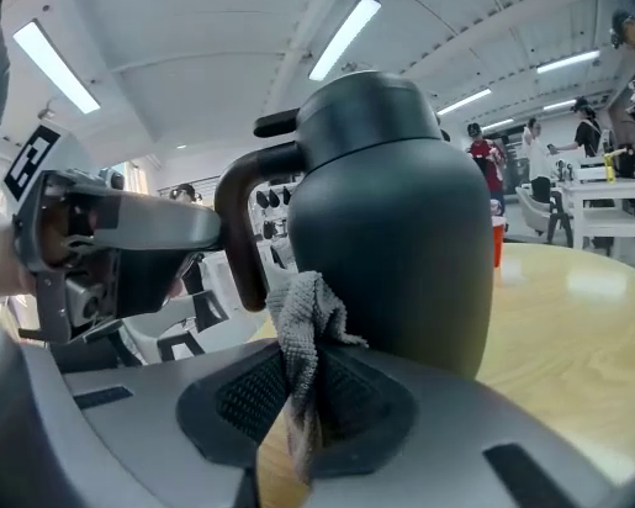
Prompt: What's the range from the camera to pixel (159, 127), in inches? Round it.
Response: about 74 in

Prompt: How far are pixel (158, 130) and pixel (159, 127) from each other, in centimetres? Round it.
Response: about 9 cm

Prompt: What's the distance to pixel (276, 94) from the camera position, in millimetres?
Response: about 2033 mm

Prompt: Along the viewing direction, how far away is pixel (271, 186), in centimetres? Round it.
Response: about 243 cm

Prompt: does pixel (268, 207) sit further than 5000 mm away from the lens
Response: no

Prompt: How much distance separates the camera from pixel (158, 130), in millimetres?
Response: about 1938 mm

